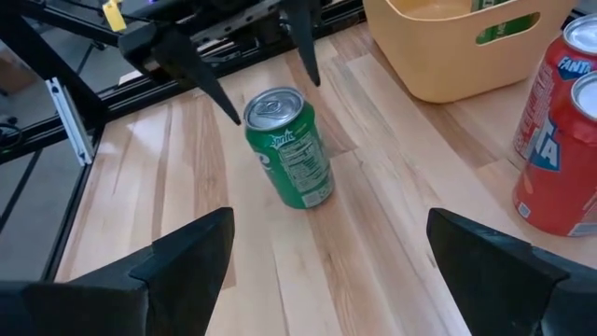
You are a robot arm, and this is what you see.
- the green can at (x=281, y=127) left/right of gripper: Left.
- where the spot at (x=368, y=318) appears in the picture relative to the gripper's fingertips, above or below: Below.
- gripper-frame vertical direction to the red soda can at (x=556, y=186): Down.
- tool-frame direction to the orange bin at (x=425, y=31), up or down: Up.
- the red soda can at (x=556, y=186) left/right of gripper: Right.
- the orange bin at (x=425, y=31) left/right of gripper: Right.
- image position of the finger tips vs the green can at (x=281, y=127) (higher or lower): Lower.
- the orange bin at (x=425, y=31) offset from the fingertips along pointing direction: 224 mm.
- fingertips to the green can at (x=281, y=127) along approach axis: 152 mm.
